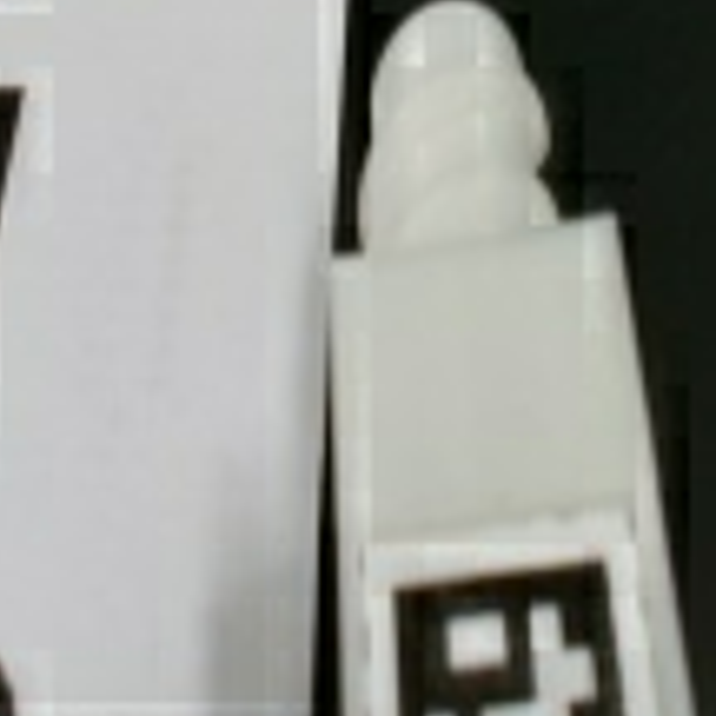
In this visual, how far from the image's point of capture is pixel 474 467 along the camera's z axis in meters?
0.10

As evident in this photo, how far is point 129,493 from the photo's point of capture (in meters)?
0.14

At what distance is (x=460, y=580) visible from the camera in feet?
0.31

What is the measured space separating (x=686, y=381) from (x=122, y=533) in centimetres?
7.3

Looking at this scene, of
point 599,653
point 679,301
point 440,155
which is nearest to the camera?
point 599,653

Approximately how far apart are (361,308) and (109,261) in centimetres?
5.5

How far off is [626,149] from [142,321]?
0.228 ft

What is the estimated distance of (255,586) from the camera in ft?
0.43

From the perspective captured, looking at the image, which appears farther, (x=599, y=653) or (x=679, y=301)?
(x=679, y=301)

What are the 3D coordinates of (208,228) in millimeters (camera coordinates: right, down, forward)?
(-21, -10, 149)

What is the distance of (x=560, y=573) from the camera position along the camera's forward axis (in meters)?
0.10

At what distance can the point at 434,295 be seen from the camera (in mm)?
105

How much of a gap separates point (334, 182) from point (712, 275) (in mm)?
53

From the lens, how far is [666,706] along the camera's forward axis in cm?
9.0

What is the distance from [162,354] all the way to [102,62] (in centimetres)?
3.4

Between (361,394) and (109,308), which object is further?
(109,308)

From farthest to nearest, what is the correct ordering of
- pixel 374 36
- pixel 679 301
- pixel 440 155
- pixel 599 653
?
pixel 374 36 > pixel 679 301 > pixel 440 155 > pixel 599 653

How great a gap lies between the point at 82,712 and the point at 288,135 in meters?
0.05

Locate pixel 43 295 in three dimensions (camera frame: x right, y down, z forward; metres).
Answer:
(-0.044, -0.005, 0.147)

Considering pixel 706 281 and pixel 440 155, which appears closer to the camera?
pixel 440 155

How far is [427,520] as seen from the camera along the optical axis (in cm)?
9.7

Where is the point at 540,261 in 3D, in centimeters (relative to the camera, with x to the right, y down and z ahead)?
(1.9, -0.5, 10.6)

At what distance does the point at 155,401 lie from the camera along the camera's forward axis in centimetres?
14.0
